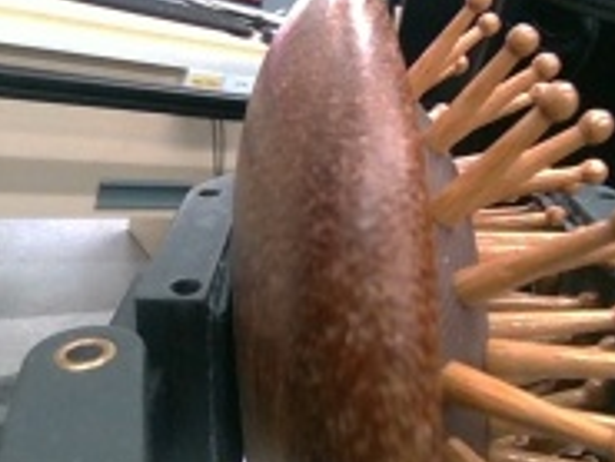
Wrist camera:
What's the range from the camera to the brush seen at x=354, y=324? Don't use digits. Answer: seven centimetres
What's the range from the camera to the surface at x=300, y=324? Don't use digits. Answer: seven centimetres
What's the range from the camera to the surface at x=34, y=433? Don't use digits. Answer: six centimetres
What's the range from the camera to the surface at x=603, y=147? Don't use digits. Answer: one hundred thirty-seven centimetres
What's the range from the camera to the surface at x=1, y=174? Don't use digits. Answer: one hundred thirty-eight centimetres
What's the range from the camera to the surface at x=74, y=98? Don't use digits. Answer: one hundred four centimetres
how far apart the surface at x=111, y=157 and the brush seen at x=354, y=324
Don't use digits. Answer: one hundred forty-seven centimetres
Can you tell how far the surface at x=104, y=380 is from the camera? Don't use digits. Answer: seven centimetres
